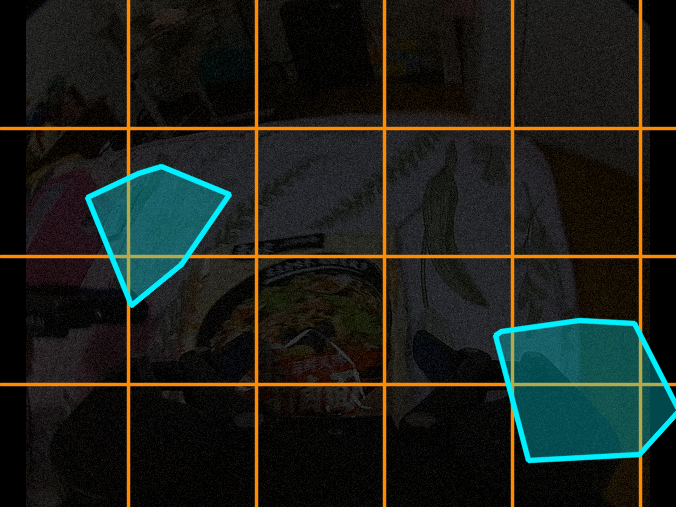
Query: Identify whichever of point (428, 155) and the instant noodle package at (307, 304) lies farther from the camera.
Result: Point (428, 155).
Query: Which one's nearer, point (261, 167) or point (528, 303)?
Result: Point (528, 303).
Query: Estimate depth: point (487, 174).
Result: 25.3 centimeters.
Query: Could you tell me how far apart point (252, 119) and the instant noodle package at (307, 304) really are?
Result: 142.5 centimeters.
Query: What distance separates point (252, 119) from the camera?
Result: 129.3 centimeters.
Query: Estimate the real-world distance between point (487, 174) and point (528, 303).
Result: 14.1 centimeters.
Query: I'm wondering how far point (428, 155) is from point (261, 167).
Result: 19.1 centimeters.
